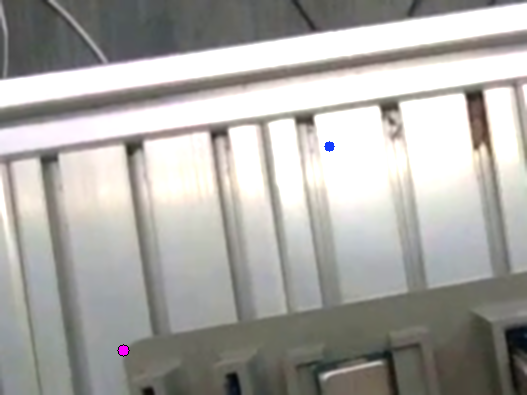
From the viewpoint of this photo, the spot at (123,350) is 0.362 m away.
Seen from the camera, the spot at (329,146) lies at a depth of 0.354 m.
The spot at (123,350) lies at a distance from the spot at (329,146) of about 0.133 m.
